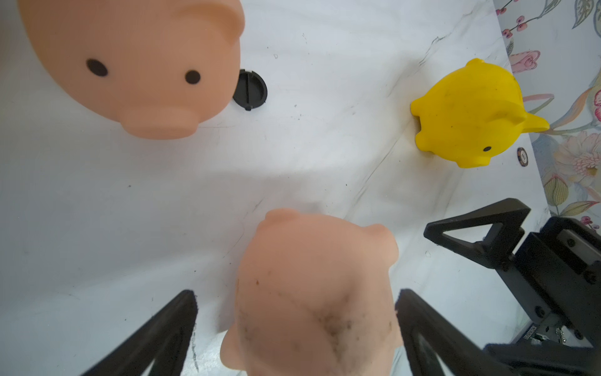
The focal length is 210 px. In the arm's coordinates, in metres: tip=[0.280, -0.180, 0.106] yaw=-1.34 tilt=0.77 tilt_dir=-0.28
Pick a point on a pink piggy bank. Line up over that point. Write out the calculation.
Pink piggy bank: at (145, 59)
Where the gripper would land: (250, 267)
Gap right in the picture ≈ -0.069 m
Gap up in the picture ≈ 0.099 m
Picture right, in the arm's axes = (cos(yaw), sin(yaw)) = (cos(-1.34), sin(-1.34)) = (0.229, -0.973)
Picture up, in the arm's axes = (-sin(yaw), cos(yaw)) = (0.973, 0.229)
Move = gap right × picture right + gap up × picture up = -0.069 × (0.229, -0.973) + 0.099 × (0.973, 0.229) = (0.081, 0.090) m
New position = tip + move = (0.280, -0.180) + (0.081, 0.090) = (0.361, -0.090) m
Distance to move = √(0.081² + 0.090²) = 0.121 m
Already lined up (within 0.02 m)? 0.121 ≥ 0.02, so no
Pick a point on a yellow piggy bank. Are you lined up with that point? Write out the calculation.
Yellow piggy bank: at (474, 118)
Where the gripper would land: (250, 267)
Gap right in the picture ≈ 0.225 m
Gap up in the picture ≈ 0.140 m
Picture right, in the arm's axes = (cos(yaw), sin(yaw)) = (cos(-1.34), sin(-1.34)) = (0.229, -0.973)
Picture up, in the arm's axes = (-sin(yaw), cos(yaw)) = (0.973, 0.229)
Move = gap right × picture right + gap up × picture up = 0.225 × (0.229, -0.973) + 0.140 × (0.973, 0.229) = (0.188, -0.187) m
New position = tip + move = (0.280, -0.180) + (0.188, -0.187) = (0.468, -0.367) m
Distance to move = √(0.188² + (-0.187)²) = 0.265 m
Lined up (within 0.02 m)? 0.265 ≥ 0.02, so no
